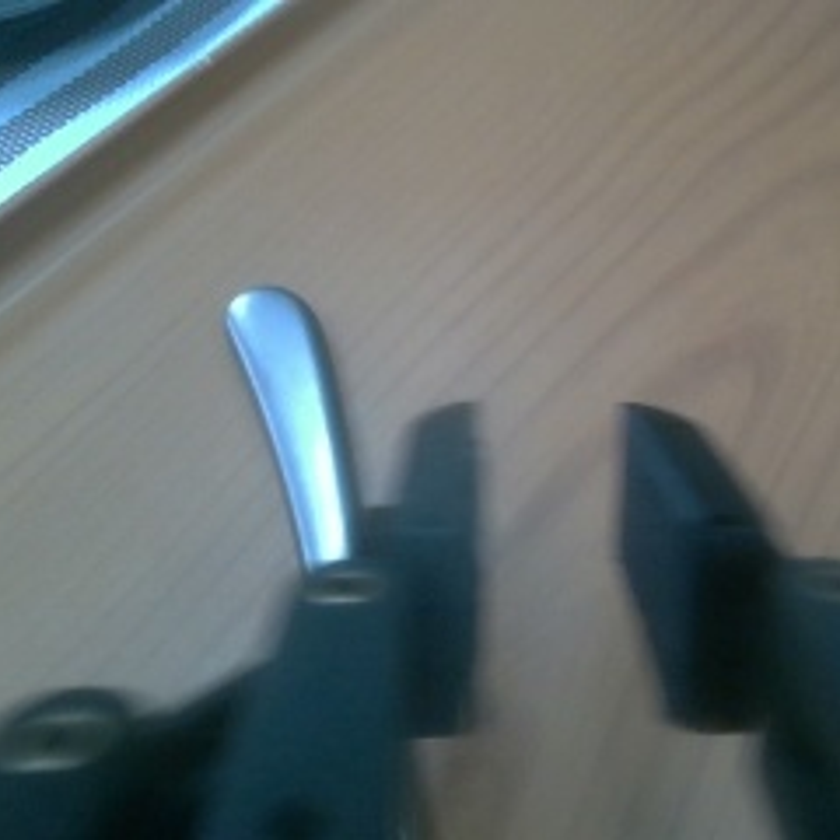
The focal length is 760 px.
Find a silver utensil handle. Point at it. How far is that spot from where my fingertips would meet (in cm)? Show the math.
Where the fingertips would meet: pixel (541, 470), depth ~ 11.4 cm
Silver utensil handle: pixel (288, 411), depth ~ 15.1 cm
Ahead = object depth - fingertip depth = 15.1 - 11.4 = 3.7 cm
Right of the fingertips ~ -4.7 cm
Down from the fingertips ~ -0.9 cm
Distance = sqrt(ahead**2 + right**2 + down**2) = sqrt(3.7**2 + (-4.7)**2 + (-0.9)**2) = 6.0 cm
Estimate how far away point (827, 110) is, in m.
0.207
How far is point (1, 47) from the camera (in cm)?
19.3
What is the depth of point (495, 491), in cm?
15.0
